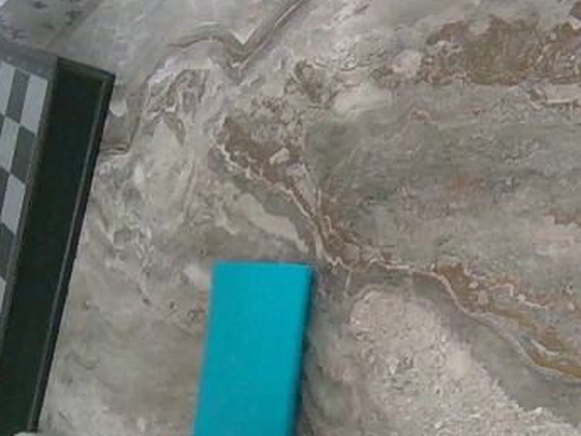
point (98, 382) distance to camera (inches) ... 19.7
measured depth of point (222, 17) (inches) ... 16.9
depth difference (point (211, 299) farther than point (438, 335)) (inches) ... 4.2
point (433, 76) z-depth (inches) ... 11.3
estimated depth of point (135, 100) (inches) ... 20.0
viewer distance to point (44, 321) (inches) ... 22.0
